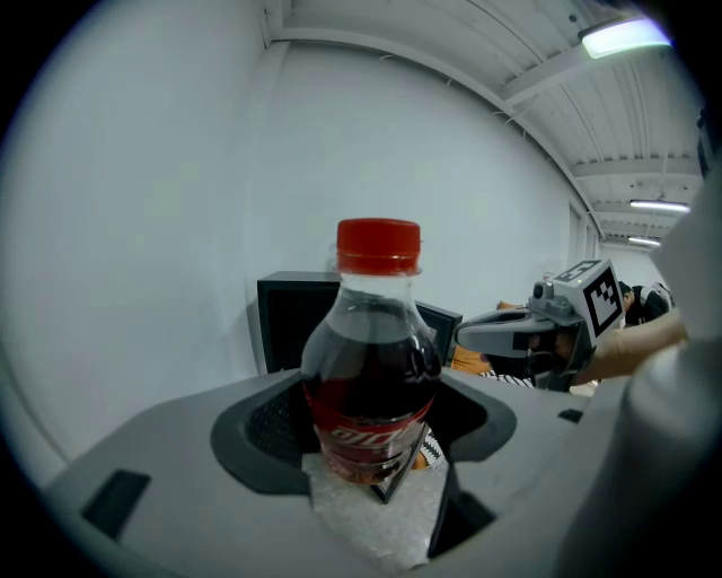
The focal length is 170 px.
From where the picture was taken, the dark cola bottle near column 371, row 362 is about 8 centimeters away.
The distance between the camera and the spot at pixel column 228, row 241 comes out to 74 centimeters.
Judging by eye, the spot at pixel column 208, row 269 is 65 centimeters from the camera.
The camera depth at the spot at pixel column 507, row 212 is 121 centimeters.
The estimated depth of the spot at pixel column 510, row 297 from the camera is 142 centimeters.
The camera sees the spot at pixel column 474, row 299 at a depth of 129 centimeters.
